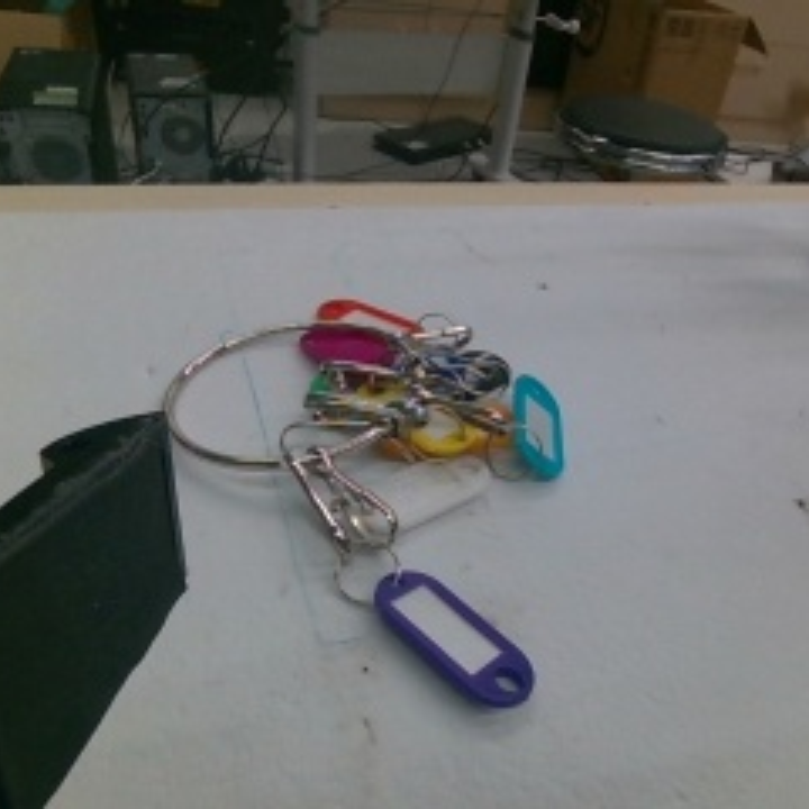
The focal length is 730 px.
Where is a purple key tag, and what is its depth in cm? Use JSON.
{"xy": [436, 625], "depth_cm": 19.0}
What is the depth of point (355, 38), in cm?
169.9
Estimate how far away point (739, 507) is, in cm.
24.7
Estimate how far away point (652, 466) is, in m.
0.257
